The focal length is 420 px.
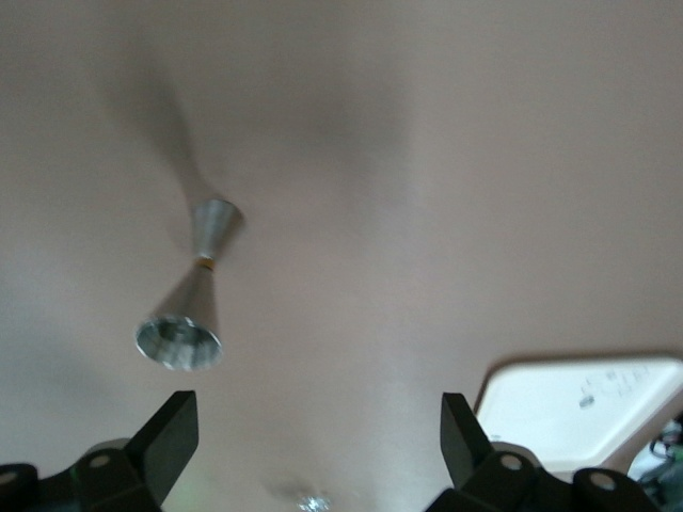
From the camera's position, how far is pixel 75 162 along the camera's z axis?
0.276 meters

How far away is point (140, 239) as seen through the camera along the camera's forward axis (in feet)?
1.061

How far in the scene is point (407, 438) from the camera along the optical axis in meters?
0.585

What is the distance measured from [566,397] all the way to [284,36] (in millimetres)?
504

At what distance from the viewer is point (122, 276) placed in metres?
0.353

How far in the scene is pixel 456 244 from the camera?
33.1 centimetres

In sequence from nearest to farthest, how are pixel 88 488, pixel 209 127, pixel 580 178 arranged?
pixel 88 488, pixel 209 127, pixel 580 178

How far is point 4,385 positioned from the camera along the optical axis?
47.2 cm

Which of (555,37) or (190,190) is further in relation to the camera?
(190,190)

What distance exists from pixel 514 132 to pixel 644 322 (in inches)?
10.80

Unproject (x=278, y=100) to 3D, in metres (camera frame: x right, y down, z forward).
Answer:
(-0.040, -0.097, 0.249)

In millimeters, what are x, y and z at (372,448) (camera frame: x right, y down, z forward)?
(41, 277, 607)

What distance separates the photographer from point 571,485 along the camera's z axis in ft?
0.328

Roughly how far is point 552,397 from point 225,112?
48.5 cm

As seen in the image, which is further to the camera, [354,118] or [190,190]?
[190,190]

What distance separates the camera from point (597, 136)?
0.267 meters

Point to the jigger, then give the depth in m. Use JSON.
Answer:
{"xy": [199, 293], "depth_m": 0.246}

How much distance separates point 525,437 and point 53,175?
0.631m
